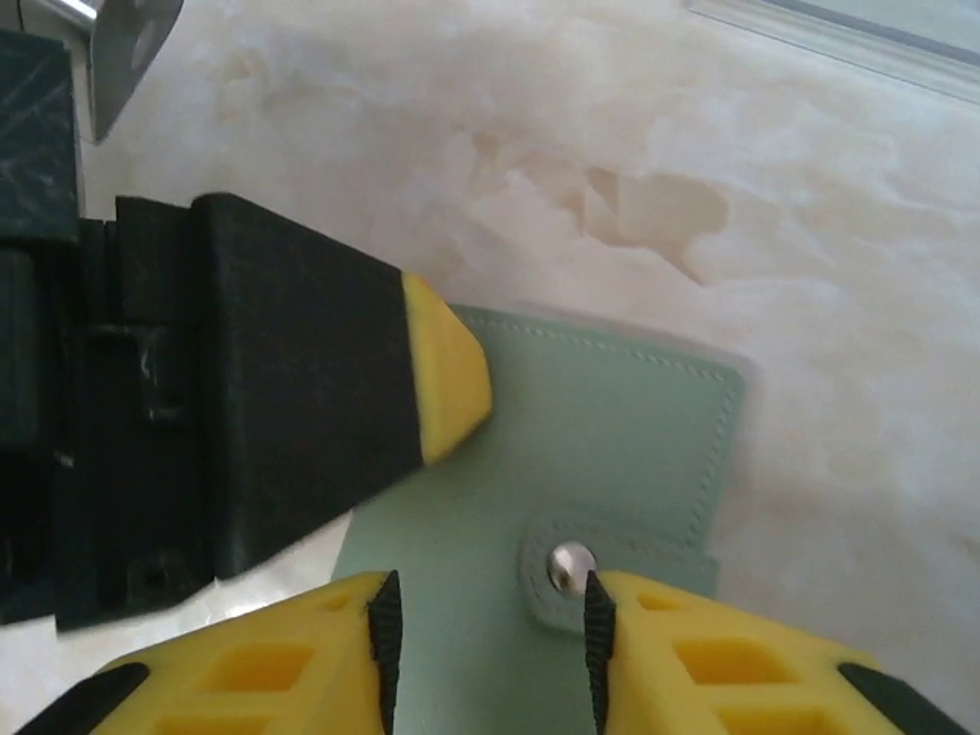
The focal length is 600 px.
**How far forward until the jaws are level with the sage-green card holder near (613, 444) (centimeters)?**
5 centimeters

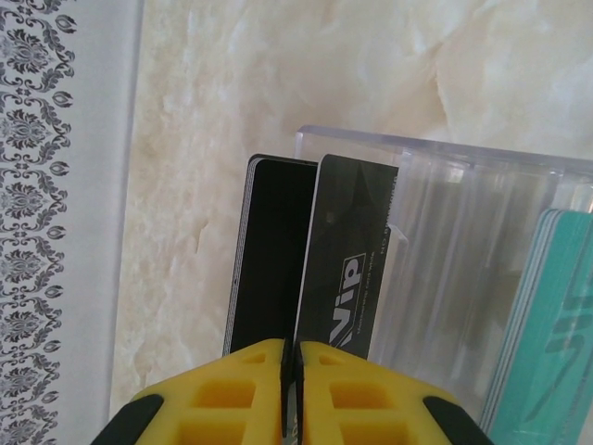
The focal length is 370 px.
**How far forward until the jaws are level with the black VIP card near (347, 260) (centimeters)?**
2 centimeters

